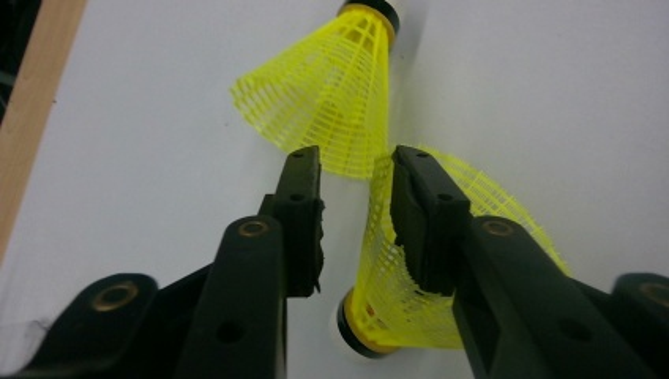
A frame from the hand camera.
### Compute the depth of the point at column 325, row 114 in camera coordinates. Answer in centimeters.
~14.0cm

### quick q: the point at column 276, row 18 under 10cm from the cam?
No

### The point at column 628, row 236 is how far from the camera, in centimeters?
~12.0cm

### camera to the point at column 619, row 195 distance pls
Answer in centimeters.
~12.2cm

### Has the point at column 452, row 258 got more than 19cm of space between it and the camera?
No

